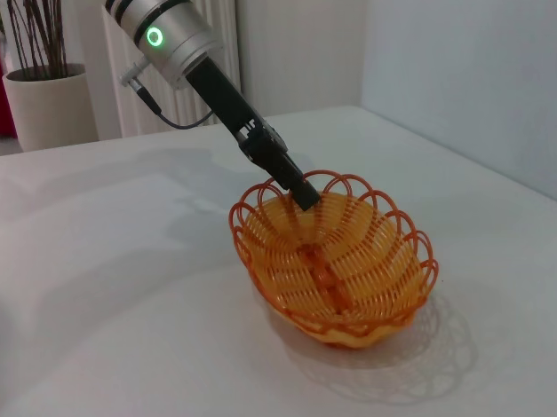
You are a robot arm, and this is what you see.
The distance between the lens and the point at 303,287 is 0.392m.
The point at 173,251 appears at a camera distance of 0.467m.
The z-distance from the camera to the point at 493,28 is 0.575m.
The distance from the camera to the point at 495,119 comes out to 0.596m.
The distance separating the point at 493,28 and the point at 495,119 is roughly 0.096m.
